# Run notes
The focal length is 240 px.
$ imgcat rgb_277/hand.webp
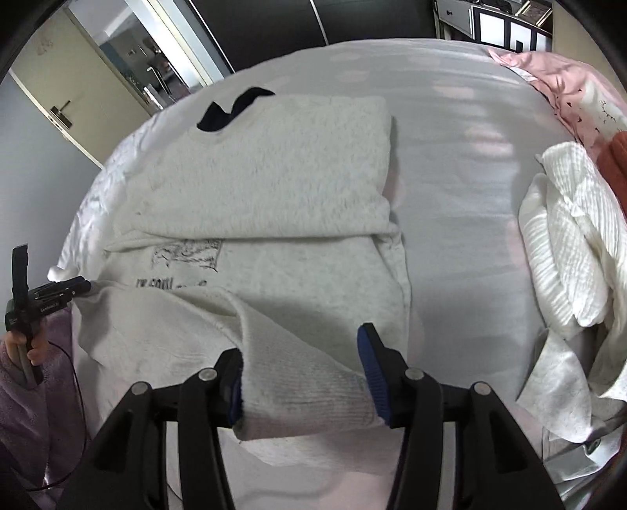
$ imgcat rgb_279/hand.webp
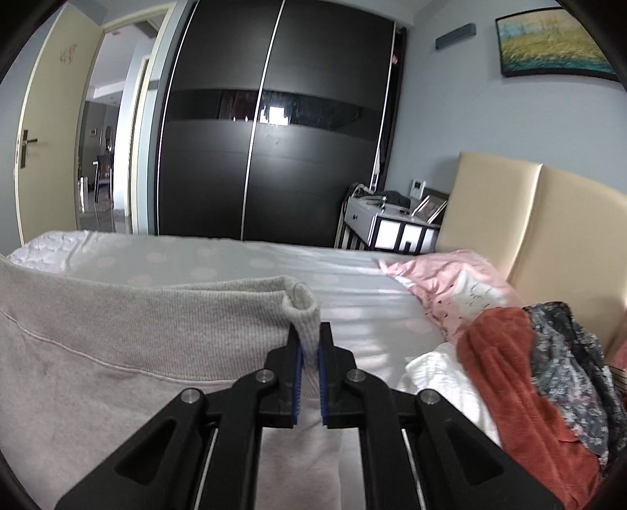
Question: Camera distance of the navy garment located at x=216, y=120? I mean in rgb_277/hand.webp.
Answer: 344 millimetres

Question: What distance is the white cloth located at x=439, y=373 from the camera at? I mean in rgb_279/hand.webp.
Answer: 282 millimetres

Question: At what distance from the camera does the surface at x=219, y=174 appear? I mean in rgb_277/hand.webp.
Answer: 278 millimetres

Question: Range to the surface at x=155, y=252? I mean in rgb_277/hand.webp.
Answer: 297 millimetres

